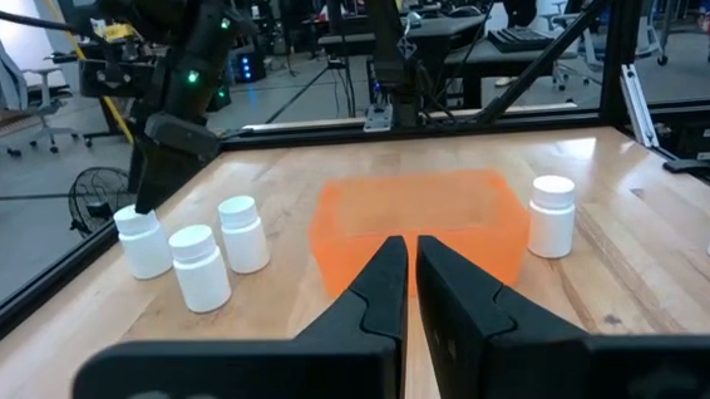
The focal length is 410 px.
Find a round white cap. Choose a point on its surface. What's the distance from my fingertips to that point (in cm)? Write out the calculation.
Where the fingertips would meet: at (407, 248), depth ~ 11.0 cm
Round white cap: at (555, 187), depth ~ 36.9 cm
Forward = object depth - fingertip depth = 36.9 - 11.0 = 25.9 cm
Right of the fingertips ~ 15.8 cm
Down from the fingertips ~ -1.0 cm
Distance = sqrt(forward**2 + right**2 + down**2) = sqrt(25.9**2 + 15.8**2 + (-1.0)**2) = 30.4 cm
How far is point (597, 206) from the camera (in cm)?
46.4
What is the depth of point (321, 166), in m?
0.667
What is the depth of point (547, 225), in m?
0.374
